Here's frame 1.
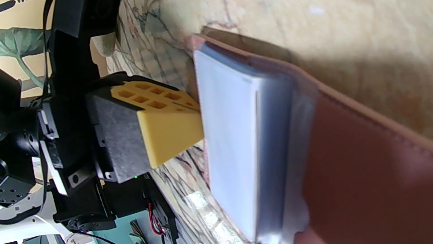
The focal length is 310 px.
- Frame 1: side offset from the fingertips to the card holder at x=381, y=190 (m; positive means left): -0.032
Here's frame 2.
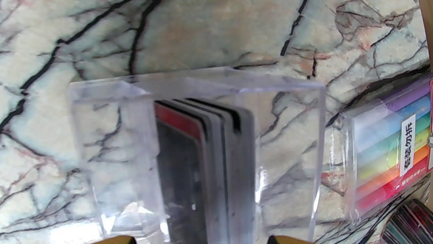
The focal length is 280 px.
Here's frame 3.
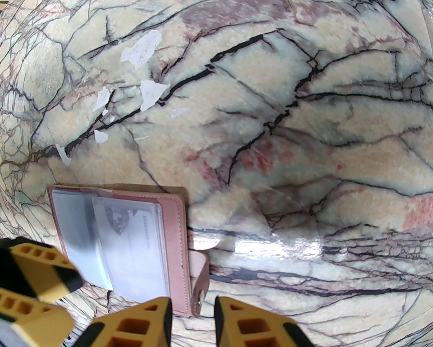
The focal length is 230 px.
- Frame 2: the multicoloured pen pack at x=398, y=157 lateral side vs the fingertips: right
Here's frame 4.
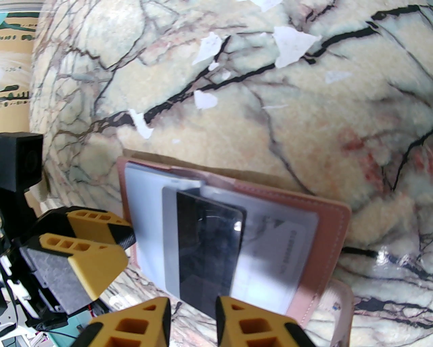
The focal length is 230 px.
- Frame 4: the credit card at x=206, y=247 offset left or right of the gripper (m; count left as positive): -0.004
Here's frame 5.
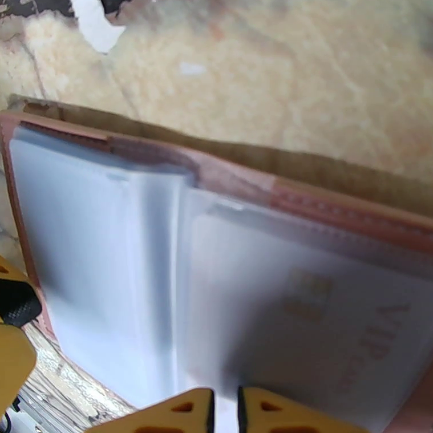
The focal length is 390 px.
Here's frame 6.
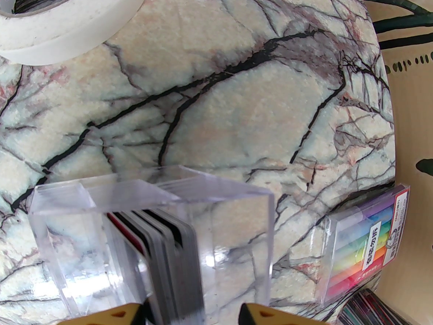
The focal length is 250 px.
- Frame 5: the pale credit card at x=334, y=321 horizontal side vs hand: right
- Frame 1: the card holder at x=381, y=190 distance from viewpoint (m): 0.075
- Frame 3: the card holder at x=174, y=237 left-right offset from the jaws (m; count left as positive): +0.016
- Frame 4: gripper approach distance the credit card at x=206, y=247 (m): 0.033
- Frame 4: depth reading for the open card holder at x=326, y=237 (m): 0.082
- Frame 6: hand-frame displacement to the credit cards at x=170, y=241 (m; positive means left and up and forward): +0.011, +0.028, +0.004
